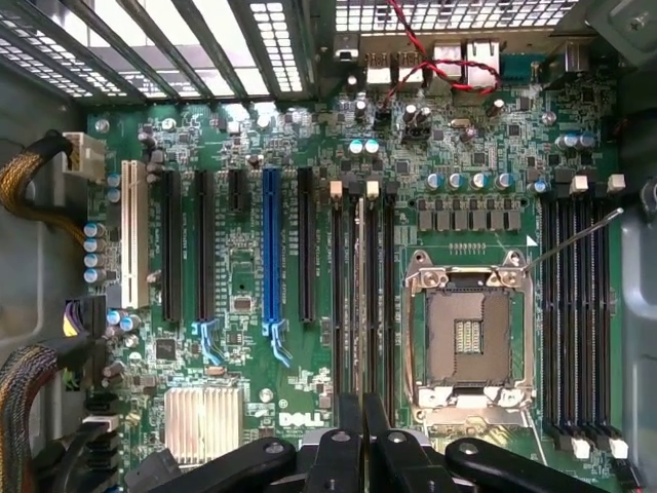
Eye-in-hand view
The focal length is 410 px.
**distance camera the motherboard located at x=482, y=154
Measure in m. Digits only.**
0.240

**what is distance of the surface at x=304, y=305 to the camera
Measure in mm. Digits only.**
239

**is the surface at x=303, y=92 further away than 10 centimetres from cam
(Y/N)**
Y

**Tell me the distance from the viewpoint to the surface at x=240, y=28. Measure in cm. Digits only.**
16.5

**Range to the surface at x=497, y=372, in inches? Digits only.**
9.4

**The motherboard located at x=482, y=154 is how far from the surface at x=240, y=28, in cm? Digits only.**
15.3

